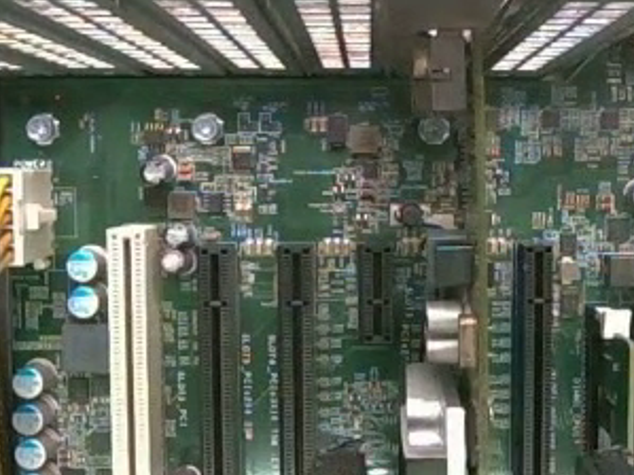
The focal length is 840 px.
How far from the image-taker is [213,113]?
0.721 feet

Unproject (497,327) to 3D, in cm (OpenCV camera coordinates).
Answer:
(4.7, 2.4, 21.6)

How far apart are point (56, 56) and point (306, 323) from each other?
88mm

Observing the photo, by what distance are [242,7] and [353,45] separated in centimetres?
4.3

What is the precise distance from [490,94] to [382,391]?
0.08 meters

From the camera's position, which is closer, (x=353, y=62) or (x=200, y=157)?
(x=353, y=62)

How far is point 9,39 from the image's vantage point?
161mm

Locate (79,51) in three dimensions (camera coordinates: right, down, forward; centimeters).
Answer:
(-4.9, -3.9, 18.0)

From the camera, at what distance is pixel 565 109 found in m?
0.21

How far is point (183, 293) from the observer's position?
222 mm

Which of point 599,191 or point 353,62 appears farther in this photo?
point 599,191

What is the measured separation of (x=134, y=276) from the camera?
8.29 inches

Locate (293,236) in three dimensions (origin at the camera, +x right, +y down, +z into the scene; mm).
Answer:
(-6, 0, 220)

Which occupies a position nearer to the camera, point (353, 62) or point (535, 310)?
point (353, 62)

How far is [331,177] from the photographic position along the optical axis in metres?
0.22

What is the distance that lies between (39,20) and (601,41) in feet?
0.33

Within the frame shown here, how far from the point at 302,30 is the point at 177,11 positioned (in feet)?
0.08

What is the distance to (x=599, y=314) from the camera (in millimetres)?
200

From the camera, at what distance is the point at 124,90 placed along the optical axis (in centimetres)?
22.1

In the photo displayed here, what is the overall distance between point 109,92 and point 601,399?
148mm

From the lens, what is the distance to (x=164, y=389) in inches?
8.81
